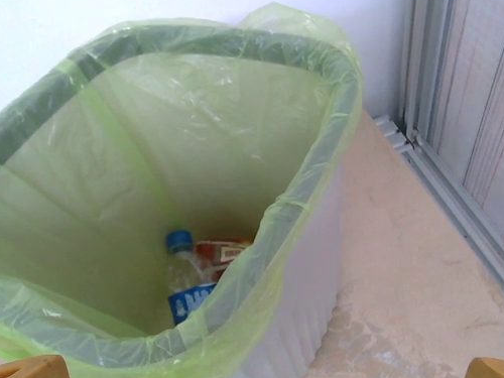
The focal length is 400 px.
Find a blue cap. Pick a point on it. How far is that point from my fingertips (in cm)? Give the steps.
Where the fingertips would meet: at (265, 375), depth: about 9.4 cm
Blue cap: at (178, 240), depth: about 46.7 cm
Ahead = object depth - fingertip depth = 46.7 - 9.4 = 37.3 cm
Right of the fingertips: about -9.9 cm
Down from the fingertips: about -2.4 cm
Total distance = sqrt(ahead^2 + right^2 + down^2) = sqrt(37.3^2 + (-9.9)^2 + (-2.4)^2) = 38.7 cm
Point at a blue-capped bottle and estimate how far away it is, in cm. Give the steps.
Location: (190, 282)
Opposite edges: (166, 278), (212, 273)
Apparent size = sqrt((212 - 166)^2 + (278 - 273)^2) = 46 px
True size: about 5.4 cm
Depth = focal length * true size / apparent size = 400 * 5.4 / 46 = 47.0 cm
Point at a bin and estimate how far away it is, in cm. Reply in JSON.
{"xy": [206, 128], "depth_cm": 38.3}
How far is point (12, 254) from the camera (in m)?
0.300
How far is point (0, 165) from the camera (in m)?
0.292
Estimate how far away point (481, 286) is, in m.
0.456
